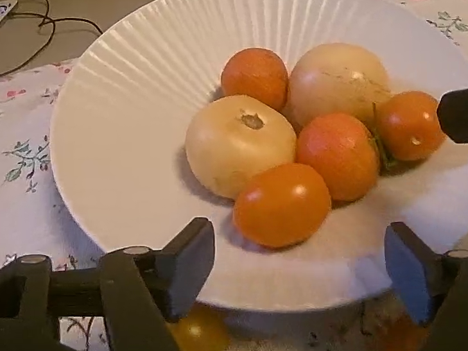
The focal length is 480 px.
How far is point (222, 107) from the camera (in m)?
0.207
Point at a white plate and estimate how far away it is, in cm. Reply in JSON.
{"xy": [130, 97], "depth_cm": 23.5}
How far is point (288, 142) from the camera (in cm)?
20.6
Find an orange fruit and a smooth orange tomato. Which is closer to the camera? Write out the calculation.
Orange fruit: at (337, 146), depth ≈ 19.5 cm
Smooth orange tomato: at (287, 201), depth ≈ 17.5 cm
Comparison: 17.5 < 19.5
Closer to the camera: smooth orange tomato
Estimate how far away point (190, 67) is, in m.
0.261
